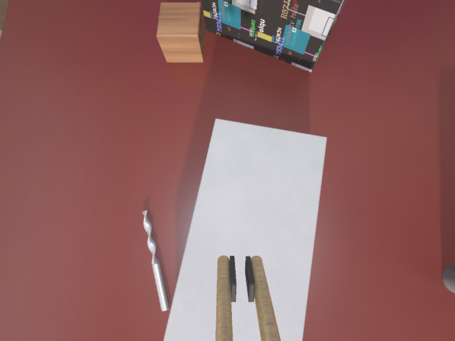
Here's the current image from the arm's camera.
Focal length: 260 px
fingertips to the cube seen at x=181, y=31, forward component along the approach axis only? The cube seen at x=181, y=31 is 18.0 centimetres ahead.
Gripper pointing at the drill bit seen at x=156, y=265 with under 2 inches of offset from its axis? no
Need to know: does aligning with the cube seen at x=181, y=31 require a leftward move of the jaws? yes
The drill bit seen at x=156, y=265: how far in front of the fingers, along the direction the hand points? Around 9.3 centimetres forward.
